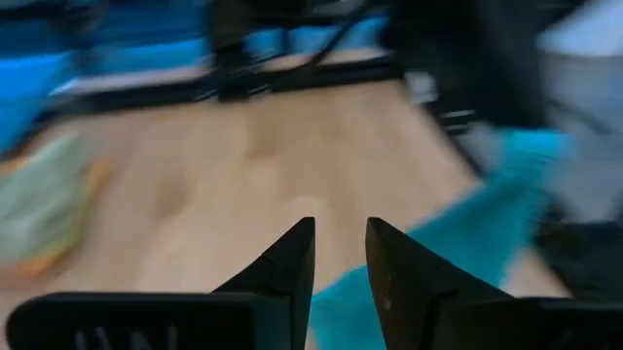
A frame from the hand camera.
Q: is the spot at pixel (431, 193) more distant from the lens than the spot at pixel (456, 59)
Answer yes or no.
A: Yes
Q: Tell me the distance from the viewpoint to the spot at pixel (539, 40).
A: About 11.7 centimeters
Q: Check whether the distance from the camera to the spot at pixel (12, 190) exceeds 30 centimeters. Answer yes or no.
A: Yes
Q: is the spot at pixel (600, 261) behind the spot at pixel (238, 120) depth-wise
Answer yes or no.
A: No
Q: Tell me how far into the scene the spot at pixel (14, 246) sits, measured from the camera.
A: About 34.9 centimeters
